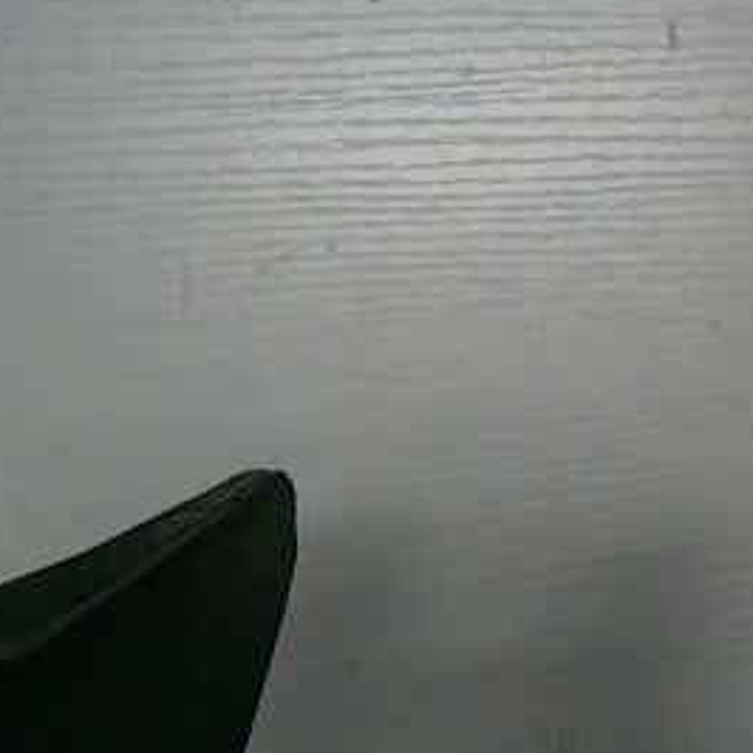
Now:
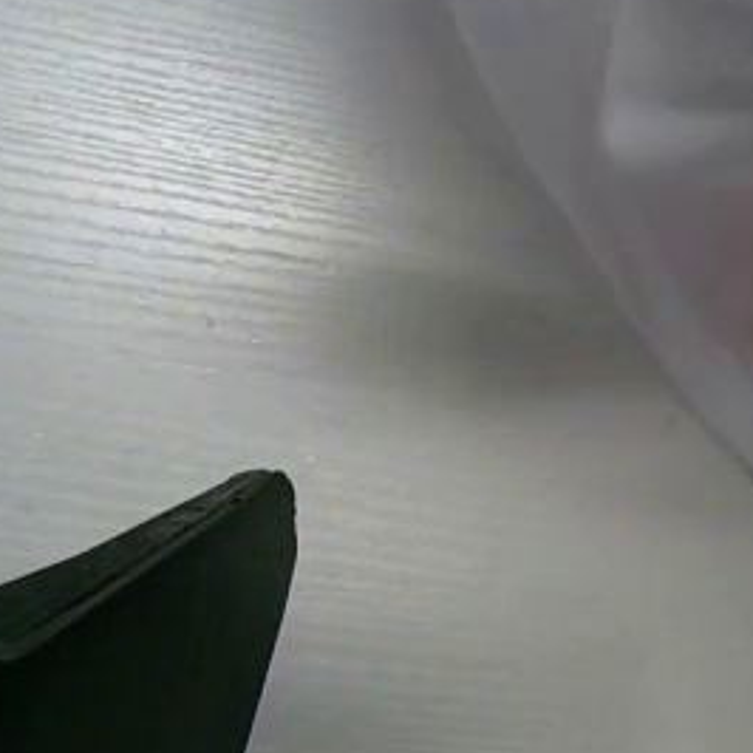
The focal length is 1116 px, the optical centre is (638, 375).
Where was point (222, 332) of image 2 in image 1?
out of view
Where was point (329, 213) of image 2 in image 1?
hidden
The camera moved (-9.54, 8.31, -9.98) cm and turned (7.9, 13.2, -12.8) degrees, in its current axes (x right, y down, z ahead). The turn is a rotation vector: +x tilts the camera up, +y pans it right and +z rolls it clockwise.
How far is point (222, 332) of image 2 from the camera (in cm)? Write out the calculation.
Same point in image 1: out of view, so can't triangulate
Depth ≈ 26.5 cm
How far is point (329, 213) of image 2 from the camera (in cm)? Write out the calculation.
Same point in image 1: hidden, so can't triangulate
Depth ≈ 27.5 cm
